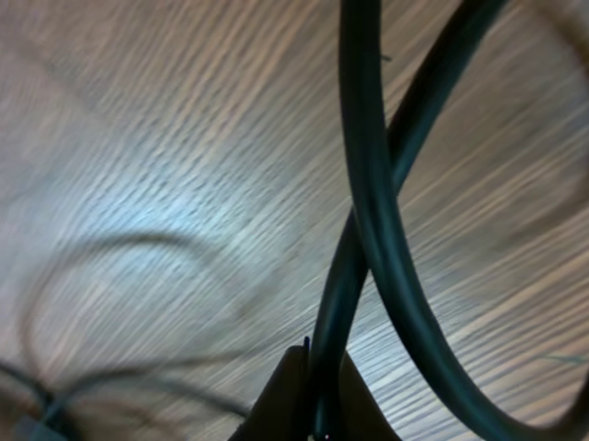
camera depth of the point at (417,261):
6 inches.
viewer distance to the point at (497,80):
5 inches.
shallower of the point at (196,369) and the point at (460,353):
The point at (460,353).
